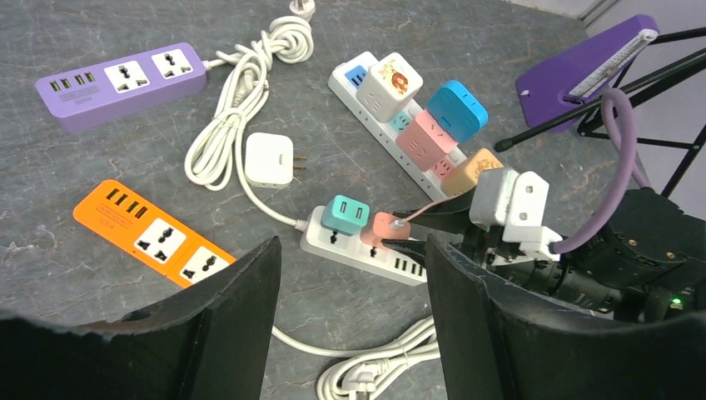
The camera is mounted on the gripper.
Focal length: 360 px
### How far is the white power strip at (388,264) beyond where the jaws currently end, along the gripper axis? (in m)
Around 0.128 m forward.

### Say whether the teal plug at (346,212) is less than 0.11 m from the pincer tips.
no

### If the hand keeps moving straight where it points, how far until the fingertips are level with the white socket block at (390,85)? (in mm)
303 mm in the pointing direction.

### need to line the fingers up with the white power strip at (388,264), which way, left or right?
Hmm, right.

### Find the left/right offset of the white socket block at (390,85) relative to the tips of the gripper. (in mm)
42 mm to the right.

